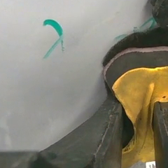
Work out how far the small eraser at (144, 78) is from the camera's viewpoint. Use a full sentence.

The camera is separated from the small eraser at (144, 78) by 119 millimetres.

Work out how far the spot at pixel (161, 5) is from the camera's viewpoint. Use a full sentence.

The camera is separated from the spot at pixel (161, 5) by 104 millimetres.

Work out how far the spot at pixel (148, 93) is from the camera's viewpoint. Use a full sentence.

The camera is separated from the spot at pixel (148, 93) by 123 millimetres.

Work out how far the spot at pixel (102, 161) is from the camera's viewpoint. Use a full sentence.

The camera is separated from the spot at pixel (102, 161) by 73 millimetres.

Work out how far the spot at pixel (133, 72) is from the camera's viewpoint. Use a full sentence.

The camera is separated from the spot at pixel (133, 72) by 117 millimetres.

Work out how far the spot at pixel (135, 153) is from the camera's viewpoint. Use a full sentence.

The camera is separated from the spot at pixel (135, 153) by 141 millimetres.

